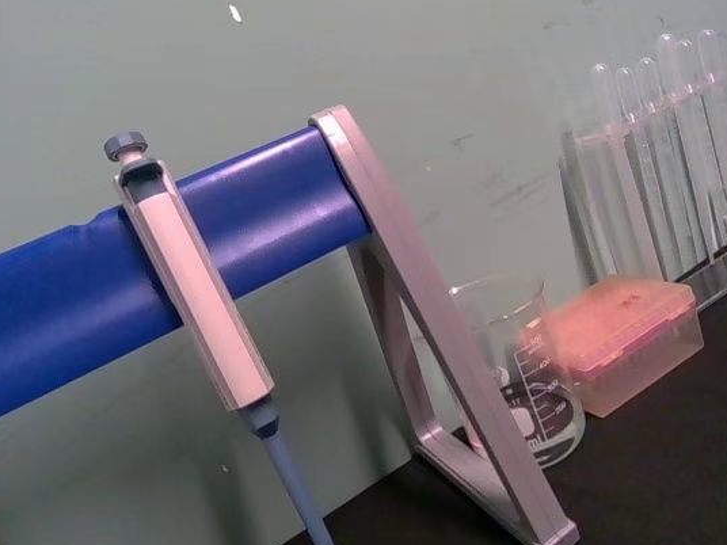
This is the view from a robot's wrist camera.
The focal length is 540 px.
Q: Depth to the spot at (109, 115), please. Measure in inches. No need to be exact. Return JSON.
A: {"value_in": 16}
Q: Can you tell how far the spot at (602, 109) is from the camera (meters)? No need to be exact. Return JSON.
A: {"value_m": 0.55}
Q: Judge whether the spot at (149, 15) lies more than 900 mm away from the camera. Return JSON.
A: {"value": false}
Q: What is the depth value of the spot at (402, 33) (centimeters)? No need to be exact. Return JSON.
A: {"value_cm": 47}
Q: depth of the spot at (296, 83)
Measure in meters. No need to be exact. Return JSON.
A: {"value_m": 0.44}
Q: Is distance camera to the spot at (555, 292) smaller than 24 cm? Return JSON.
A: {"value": false}
